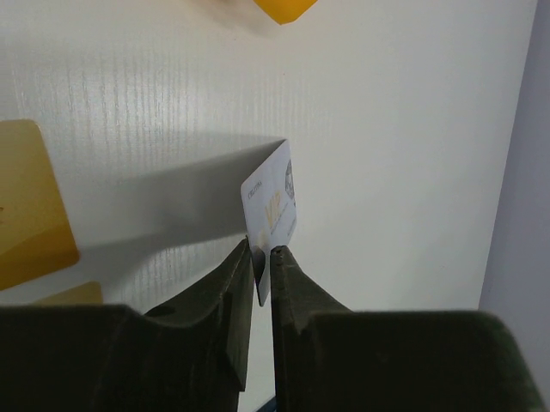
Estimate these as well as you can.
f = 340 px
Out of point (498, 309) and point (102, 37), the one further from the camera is point (498, 309).
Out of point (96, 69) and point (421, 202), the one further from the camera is point (421, 202).
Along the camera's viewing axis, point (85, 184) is 0.125 meters out.
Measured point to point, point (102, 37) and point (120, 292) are 0.100 meters apart.
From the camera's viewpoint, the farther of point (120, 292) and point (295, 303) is point (120, 292).
